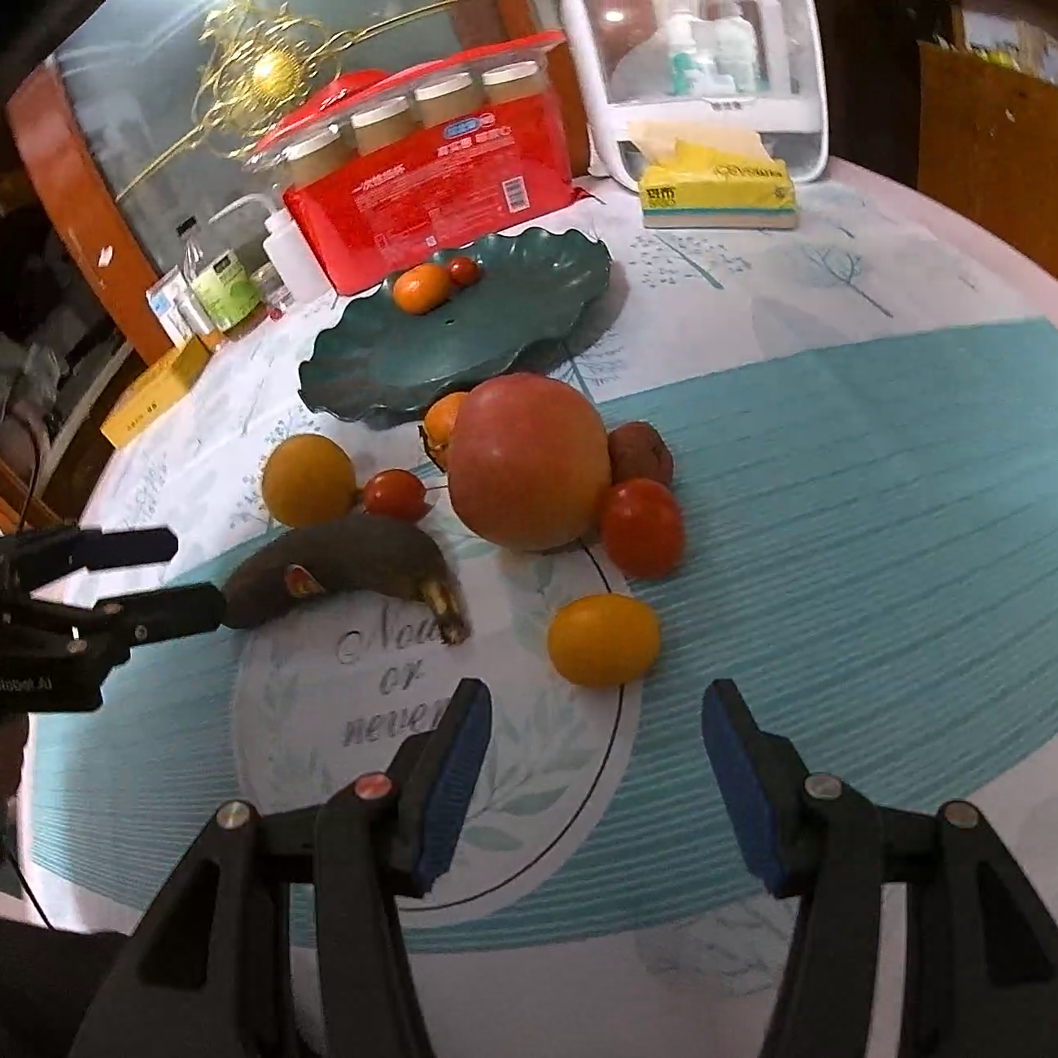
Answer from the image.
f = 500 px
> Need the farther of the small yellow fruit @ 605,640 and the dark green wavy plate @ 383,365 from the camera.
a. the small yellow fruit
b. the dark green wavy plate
b
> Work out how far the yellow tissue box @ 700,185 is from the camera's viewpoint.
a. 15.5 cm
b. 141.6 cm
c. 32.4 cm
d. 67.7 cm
c
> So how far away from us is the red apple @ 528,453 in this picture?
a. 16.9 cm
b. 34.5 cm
a
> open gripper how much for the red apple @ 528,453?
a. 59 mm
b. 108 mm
a
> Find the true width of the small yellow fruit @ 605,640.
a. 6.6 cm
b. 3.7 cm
b
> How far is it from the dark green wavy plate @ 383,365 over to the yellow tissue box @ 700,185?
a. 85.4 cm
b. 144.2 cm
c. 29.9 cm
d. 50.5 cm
c
